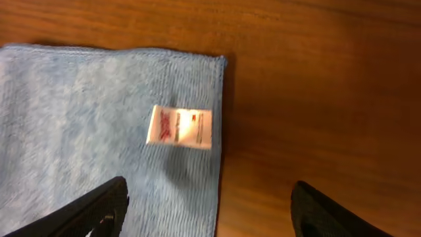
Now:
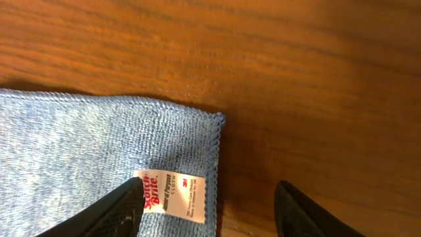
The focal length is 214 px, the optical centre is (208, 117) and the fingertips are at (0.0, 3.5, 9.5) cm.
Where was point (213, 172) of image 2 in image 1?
[218, 105]
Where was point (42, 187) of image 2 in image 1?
[69, 129]
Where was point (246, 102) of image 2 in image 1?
[244, 48]
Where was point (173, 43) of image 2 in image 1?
[180, 2]
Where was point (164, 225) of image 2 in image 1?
[175, 155]
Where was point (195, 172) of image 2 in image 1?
[202, 106]
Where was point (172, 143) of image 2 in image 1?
[182, 85]
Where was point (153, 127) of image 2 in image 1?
[165, 72]
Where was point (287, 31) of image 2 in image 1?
out of view
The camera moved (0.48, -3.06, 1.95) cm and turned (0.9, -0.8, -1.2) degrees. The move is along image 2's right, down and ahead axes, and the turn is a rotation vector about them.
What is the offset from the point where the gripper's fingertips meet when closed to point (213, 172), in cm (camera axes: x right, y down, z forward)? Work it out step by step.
Same point in image 1: (218, 105)
Lens distortion: small
Without the rotation = (218, 105) rotated by (-0.9, 0.8, 1.2) degrees = (221, 109)
Disparity in y = 109 - 172 = -63 px
Pixels from centre = 109 - 117 = -8 px
Depth = (focal length * move down - pixels from centre * move ahead) / disparity = (214 * (-3.06) - (-8) * 1.95) / (-63) = (-654.84 - (-15.6)) / (-63) = -639.24 / (-63) = 10.1 cm
Right of the camera = (x - centre x) * depth / focal length = (213 - 208) * 10.1 / 214 = 0.2 cm
Down from the camera = (y - centre y) * depth / focal length = (172 - 117) * 10.1 / 214 = 2.6 cm
From the fingertips = (right, down, depth) - fingertips = (0.2, 2.6, 10.1) - (0.0, 3.5, 9.5) = (0.2, -0.9, 0.6) cm
Would the fingertips close on that exact spot? maybe
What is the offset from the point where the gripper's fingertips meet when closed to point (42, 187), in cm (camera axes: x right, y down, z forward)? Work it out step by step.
Same point in image 1: (69, 129)
Lens distortion: small
Without the rotation = (69, 129) rotated by (-0.9, 0.8, 1.2) degrees = (73, 129)
Disparity in y = 129 - 187 = -58 px
Pixels from centre = 129 - 117 = 12 px
Depth = (focal length * move down - pixels from centre * move ahead) / disparity = (214 * (-3.06) - 12 * 1.95) / (-58) = (-654.84 - 23.4) / (-58) = -678.24 / (-58) = 11.7 cm
Right of the camera = (x - centre x) * depth / focal length = (42 - 208) * 11.7 / 214 = -9.1 cm
Down from the camera = (y - centre y) * depth / focal length = (187 - 117) * 11.7 / 214 = 3.8 cm
From the fingertips = (right, down, depth) - fingertips = (-9.1, 3.8, 11.7) - (0.0, 3.5, 9.5) = (-9.1, 0.3, 2.2) cm
Would the fingertips close on that exact spot? no
